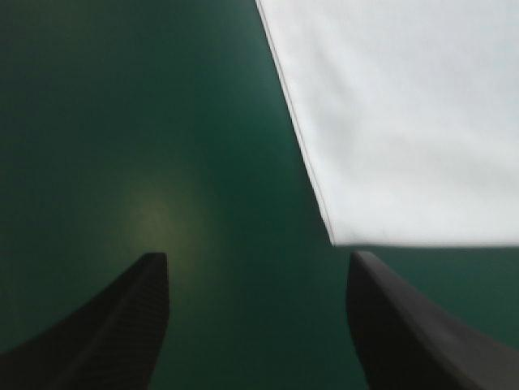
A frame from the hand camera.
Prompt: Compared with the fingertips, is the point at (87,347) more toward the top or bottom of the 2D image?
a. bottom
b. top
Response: a

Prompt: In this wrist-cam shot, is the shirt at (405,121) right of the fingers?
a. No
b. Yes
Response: b

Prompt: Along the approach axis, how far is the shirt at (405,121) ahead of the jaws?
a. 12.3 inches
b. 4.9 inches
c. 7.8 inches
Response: b

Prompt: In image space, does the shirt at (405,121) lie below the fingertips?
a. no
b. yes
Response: a

